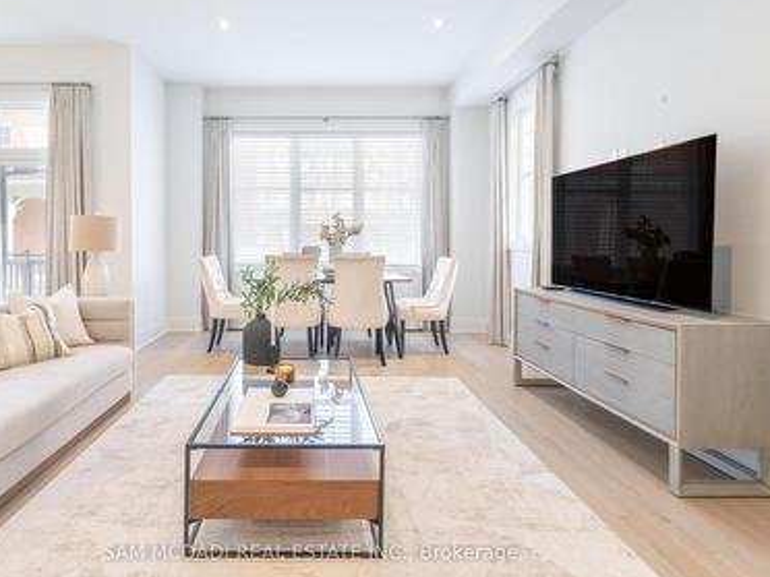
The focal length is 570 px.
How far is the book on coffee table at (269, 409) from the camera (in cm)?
239.1
